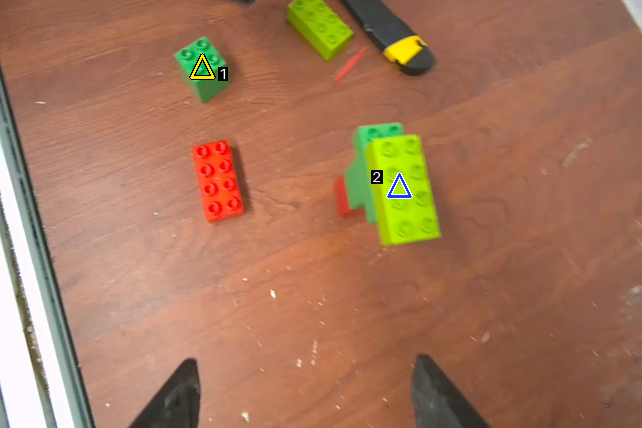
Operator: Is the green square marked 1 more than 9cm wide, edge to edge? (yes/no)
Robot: No
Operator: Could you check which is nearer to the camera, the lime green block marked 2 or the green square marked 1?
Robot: The lime green block
